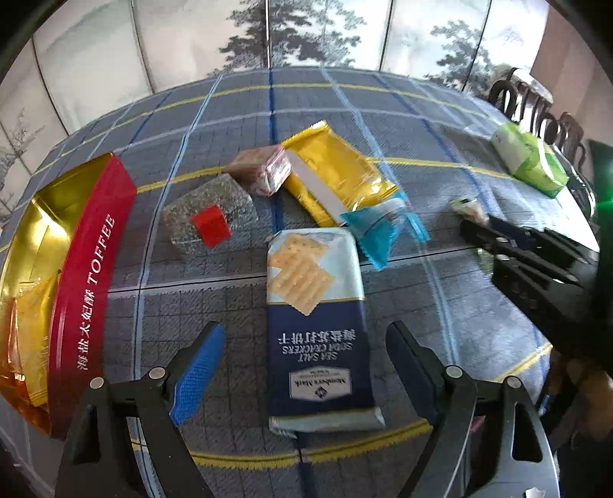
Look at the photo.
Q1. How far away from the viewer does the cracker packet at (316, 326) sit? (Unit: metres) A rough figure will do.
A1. Around 0.12 metres.

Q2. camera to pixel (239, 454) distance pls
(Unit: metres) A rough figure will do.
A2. Around 0.09 metres.

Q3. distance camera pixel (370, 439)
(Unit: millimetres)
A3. Around 98 millimetres.

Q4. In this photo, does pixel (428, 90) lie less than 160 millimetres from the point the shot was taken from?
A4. Nope.

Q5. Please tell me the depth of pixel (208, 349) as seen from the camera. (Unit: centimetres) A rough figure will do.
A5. Around 9 centimetres.

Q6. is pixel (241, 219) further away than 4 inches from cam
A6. Yep.

